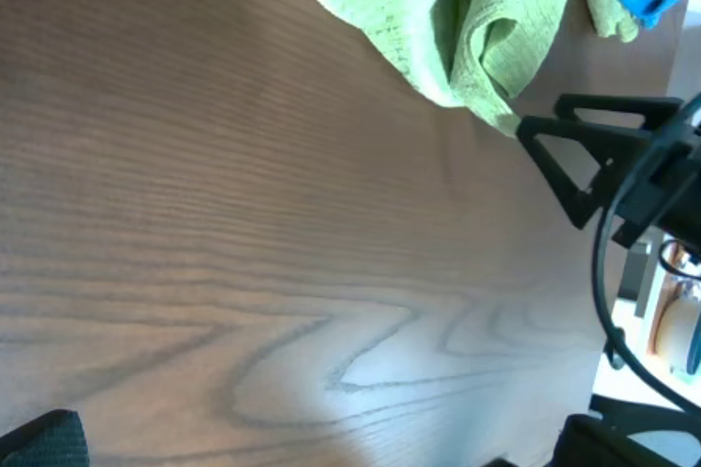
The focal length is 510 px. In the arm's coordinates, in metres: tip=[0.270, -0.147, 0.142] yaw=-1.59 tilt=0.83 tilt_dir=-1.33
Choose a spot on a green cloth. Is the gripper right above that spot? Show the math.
Green cloth: pixel (461, 28)
Going straight down, the gripper lands at: (26, 271)
Offset right in the image ≈ 0.266 m
Offset up in the image ≈ 0.116 m
Image right, in the arm's axes = (cos(yaw), sin(yaw)) = (cos(-1.59), sin(-1.59)) = (-0.019, -1.000)
Image up, in the arm's axes = (-sin(yaw), cos(yaw)) = (1.000, -0.019)
Move = offset right × image right + offset up × image up = 0.266 × (-0.019, -1.000) + 0.116 × (1.000, -0.019) = (0.111, -0.268) m
New position = tip + move = (0.270, -0.147) + (0.111, -0.268) = (0.381, -0.415) m
Length of the move = √(0.111² + (-0.268)²) = 0.290 m
Lined up (within 0.02 m)? 0.290 ≥ 0.02, so no
